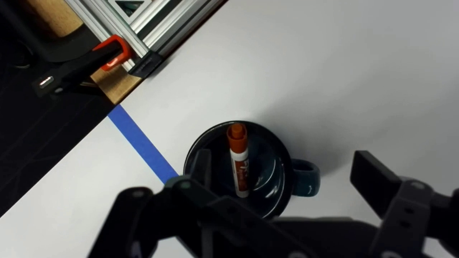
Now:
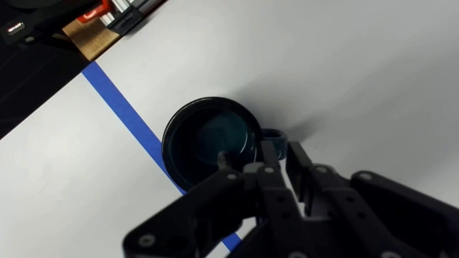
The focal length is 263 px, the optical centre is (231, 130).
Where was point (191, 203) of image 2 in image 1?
on the gripper
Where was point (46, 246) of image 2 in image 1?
out of view
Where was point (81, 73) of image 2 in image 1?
[107, 117]
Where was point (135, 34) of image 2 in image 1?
[156, 75]
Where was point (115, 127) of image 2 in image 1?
[139, 167]
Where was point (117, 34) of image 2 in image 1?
[139, 78]
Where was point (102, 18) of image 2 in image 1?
[123, 64]
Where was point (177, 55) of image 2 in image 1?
[197, 93]
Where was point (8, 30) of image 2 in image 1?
[39, 84]
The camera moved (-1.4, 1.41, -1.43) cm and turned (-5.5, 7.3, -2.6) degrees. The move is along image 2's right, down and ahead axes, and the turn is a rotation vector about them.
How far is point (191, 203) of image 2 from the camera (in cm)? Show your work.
Match in image 1: it moves with the camera, so can't triangulate
Depth by eye ≈ 10.1 cm
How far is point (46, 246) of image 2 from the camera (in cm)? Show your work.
Match in image 1: out of view, so can't triangulate
Depth by eye ≈ 37.7 cm
